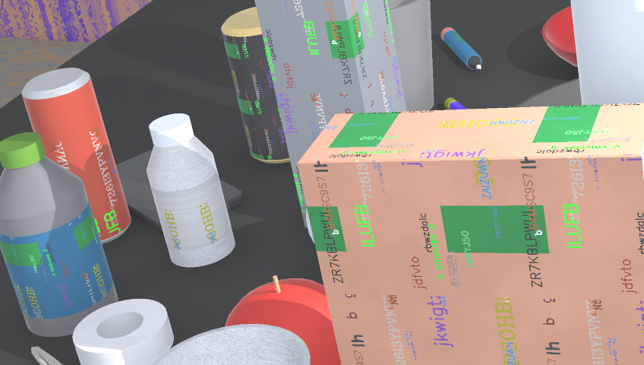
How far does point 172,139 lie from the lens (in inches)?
35.21

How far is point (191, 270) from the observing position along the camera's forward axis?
3.033ft

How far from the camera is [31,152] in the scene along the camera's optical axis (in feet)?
2.749

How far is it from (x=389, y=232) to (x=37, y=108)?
43.3 centimetres

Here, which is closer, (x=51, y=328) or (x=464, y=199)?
(x=464, y=199)

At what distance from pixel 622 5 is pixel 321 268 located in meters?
0.189

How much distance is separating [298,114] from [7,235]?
22.0 cm

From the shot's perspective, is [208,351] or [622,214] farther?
[208,351]

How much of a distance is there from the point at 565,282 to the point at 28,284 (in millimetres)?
425

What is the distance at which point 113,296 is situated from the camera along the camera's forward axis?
0.894 metres

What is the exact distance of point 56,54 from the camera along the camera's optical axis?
4657mm

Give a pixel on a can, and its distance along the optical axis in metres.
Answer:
(79,142), 0.952 metres

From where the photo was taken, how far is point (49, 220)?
2.750 feet

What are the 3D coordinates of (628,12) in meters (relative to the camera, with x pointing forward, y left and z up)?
(0.571, -0.140, 0.077)

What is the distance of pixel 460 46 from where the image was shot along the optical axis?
119.6 cm

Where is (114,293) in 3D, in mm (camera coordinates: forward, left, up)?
(897, 149, -79)

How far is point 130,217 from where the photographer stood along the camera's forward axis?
101.0cm

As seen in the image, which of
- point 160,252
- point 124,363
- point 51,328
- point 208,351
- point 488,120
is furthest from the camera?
point 160,252
